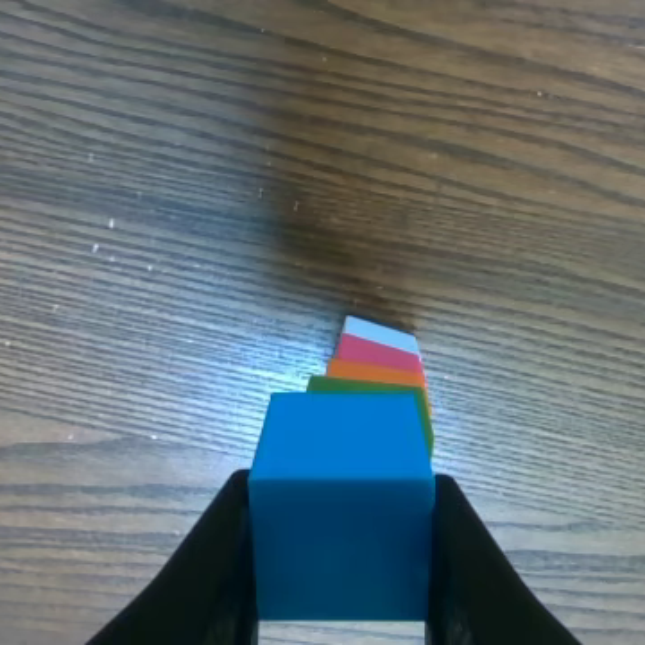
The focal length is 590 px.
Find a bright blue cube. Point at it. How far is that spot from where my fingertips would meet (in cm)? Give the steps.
Where the fingertips would meet: at (345, 502), depth ≈ 9.8 cm
Bright blue cube: at (339, 484), depth ≈ 8.6 cm
Ahead = object depth - fingertip depth = 8.6 - 9.8 = -1.2 cm
Right of the fingertips ≈ -0.1 cm
Down from the fingertips ≈ -0.6 cm
Straight-line distance = √(ahead² + right² + down²) = √((-1.2)² + (-0.1)² + (-0.6)²) = 1.3 cm
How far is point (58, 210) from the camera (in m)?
0.21
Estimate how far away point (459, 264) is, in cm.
20.4
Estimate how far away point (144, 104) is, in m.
0.20
